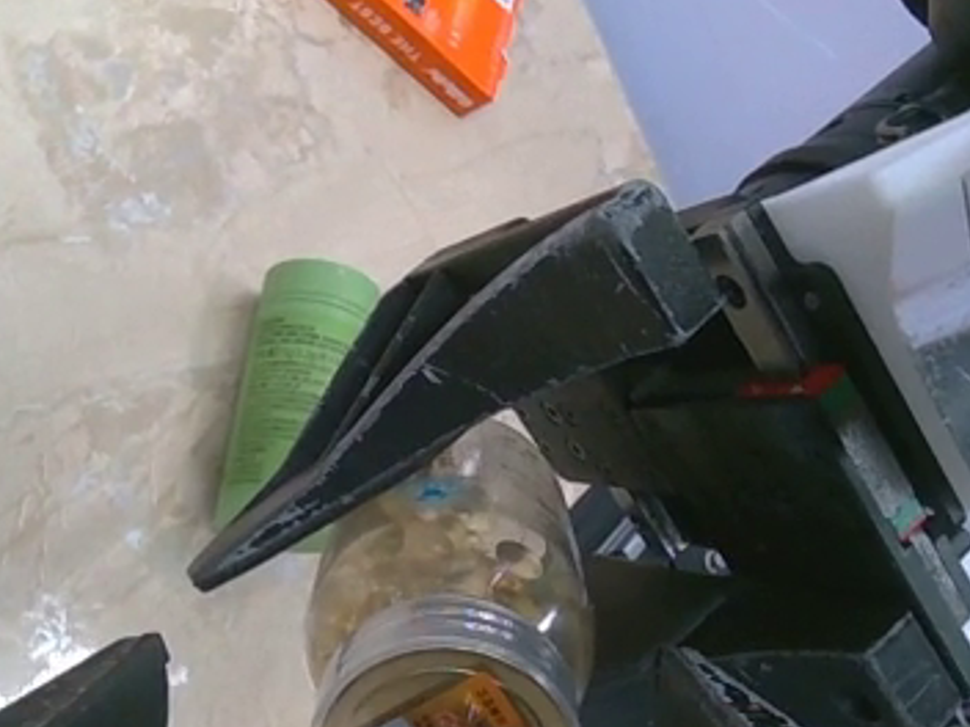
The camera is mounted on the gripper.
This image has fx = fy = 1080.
how far do the fingers have to go forward to get to the bottle at <450, 620>
About 0.3 inches.
